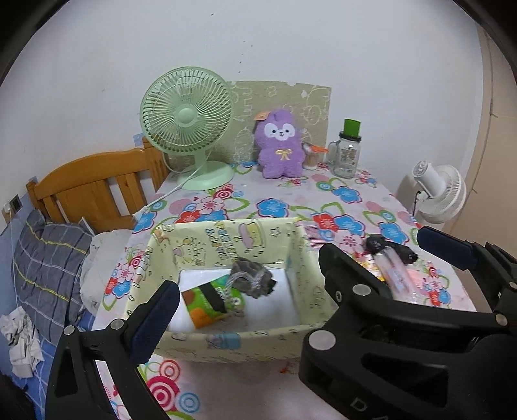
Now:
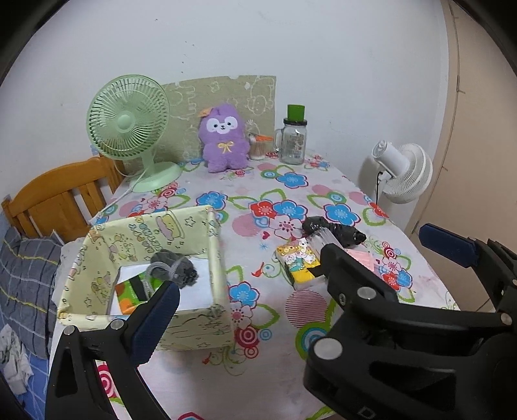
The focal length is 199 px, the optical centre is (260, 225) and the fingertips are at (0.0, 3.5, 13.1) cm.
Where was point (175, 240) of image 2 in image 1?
[254, 249]
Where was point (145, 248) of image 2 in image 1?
[218, 255]
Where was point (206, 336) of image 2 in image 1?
[292, 347]
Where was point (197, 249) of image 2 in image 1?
[274, 259]
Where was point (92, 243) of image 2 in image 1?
[157, 244]
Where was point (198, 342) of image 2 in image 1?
[284, 353]
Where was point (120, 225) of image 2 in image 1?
[193, 228]
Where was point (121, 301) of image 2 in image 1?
[191, 311]
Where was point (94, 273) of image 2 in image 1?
[159, 278]
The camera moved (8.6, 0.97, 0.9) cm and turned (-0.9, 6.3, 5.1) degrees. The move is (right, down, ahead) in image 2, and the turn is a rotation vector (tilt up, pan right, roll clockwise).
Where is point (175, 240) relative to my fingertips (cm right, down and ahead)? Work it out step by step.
In image 1: (254, 249)
Lens distortion: too large to triangulate
Depth by eye ≈ 26.7 cm
Right of the camera ≈ -12.2 cm
Down from the camera ≈ 2.1 cm
From the fingertips = (right, down, depth) - fingertips = (-12.2, 2.1, 26.7) - (0.0, 3.5, 13.1) = (-12.2, -1.4, 13.6) cm
Would closing now pinch that exact spot? no
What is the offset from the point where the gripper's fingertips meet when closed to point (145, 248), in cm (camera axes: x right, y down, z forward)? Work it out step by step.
In image 1: (218, 255)
Lens distortion: too large to triangulate
Depth by eye ≈ 26.2 cm
Right of the camera ≈ -17.3 cm
Down from the camera ≈ 3.5 cm
From the fingertips = (right, down, depth) - fingertips = (-17.3, 3.5, 26.2) - (0.0, 3.5, 13.1) = (-17.3, 0.0, 13.1) cm
Would closing now pinch that exact spot? no
